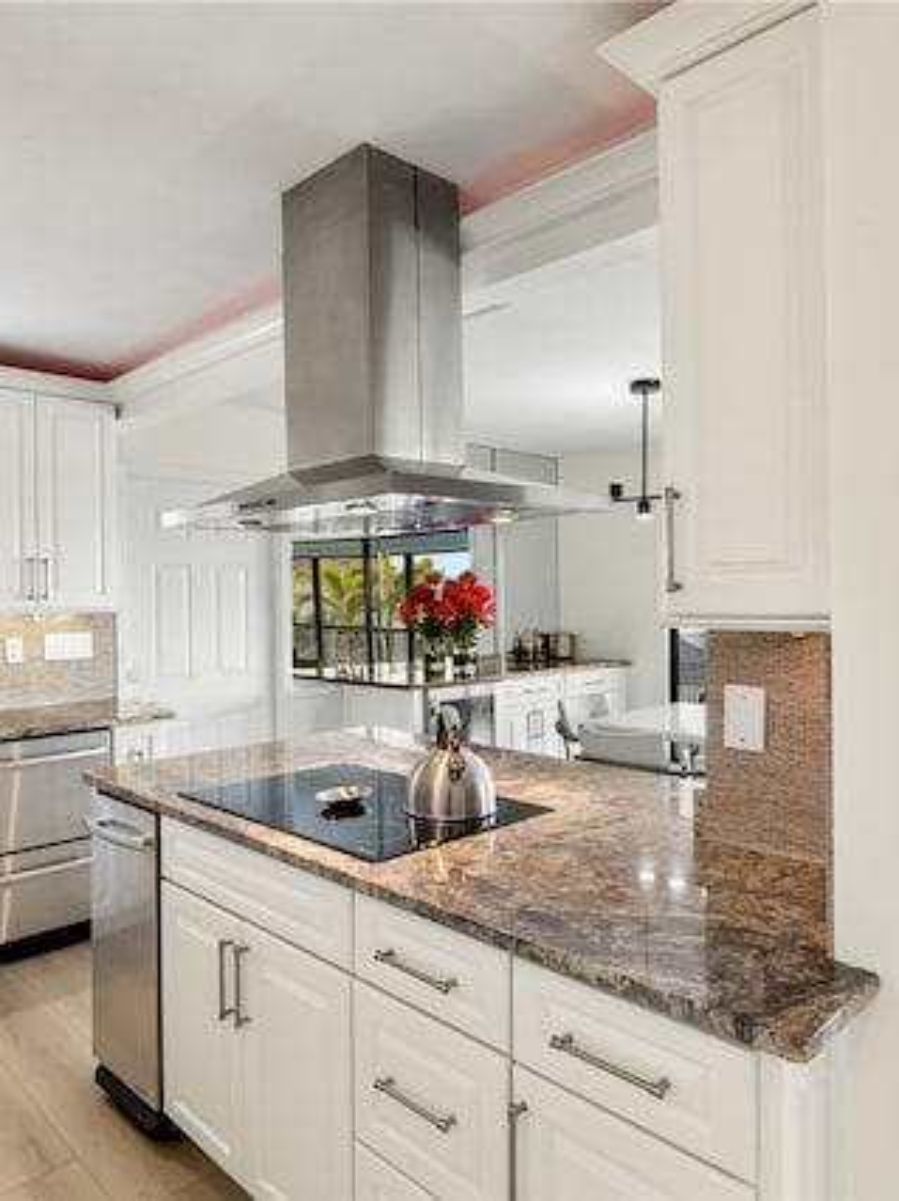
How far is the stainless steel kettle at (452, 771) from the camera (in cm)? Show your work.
Endpoints: (451, 704), (451, 824)
Actual span ≈ 28.6 cm
Span in pixels = 824 - 704 = 120 px
Focal length ≈ 890 px
Depth = focal length * actual span / span in pixels = 890 * 28.6 / 120 = 212.1 cm
